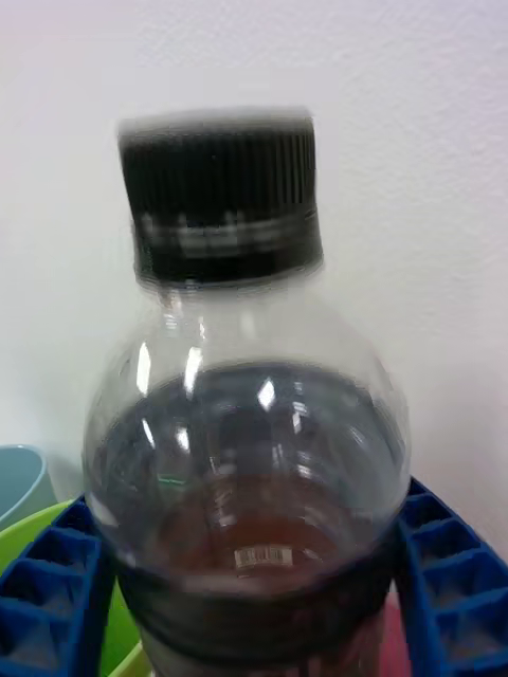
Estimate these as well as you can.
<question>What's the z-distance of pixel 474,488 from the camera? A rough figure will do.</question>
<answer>Roughly 26 cm.</answer>
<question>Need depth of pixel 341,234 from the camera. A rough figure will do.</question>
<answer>It's about 23 cm away.</answer>
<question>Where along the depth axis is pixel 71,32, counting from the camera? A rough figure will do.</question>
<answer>Pixel 71,32 sits about 25 cm away.</answer>
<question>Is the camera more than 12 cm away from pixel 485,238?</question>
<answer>yes</answer>
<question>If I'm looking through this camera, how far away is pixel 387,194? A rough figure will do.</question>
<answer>Approximately 22 cm.</answer>
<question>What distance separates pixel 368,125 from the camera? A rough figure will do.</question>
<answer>Approximately 21 cm.</answer>
